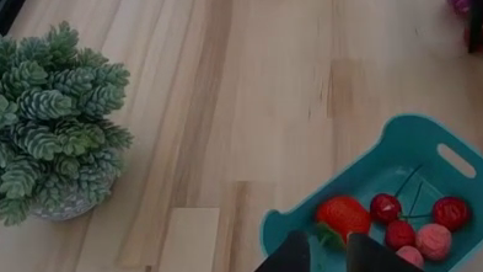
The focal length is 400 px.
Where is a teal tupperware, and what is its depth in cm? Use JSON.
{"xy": [414, 137], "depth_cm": 30.4}
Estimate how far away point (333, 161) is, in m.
0.343
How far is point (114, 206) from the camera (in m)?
0.339
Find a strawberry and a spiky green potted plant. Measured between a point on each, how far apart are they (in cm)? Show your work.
Strawberry: pixel (343, 220), depth ≈ 28.6 cm
Spiky green potted plant: pixel (15, 142), depth ≈ 24.7 cm
Difference in the image plane ≈ 21.7 cm
Depth difference = 28.6 - 24.7 = 3.9 cm
Total distance = √(difference in the image plane² + depth difference²) = √(21.7² + 3.9²) = 22.0 cm
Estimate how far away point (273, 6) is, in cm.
44.9
